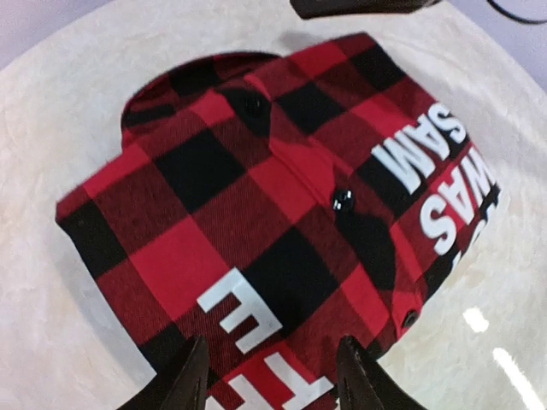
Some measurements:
Prompt: Versus the black button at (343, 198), is the plaid shirt at (209, 232) further right or further left in the image?
Response: left

Prompt: To steer the gripper toward the black button, which vertical direction in the image is correct?
Response: up

Prompt: Considering only up and down in the image, which one takes the gripper toward the plaid shirt at (209, 232)?
Response: up

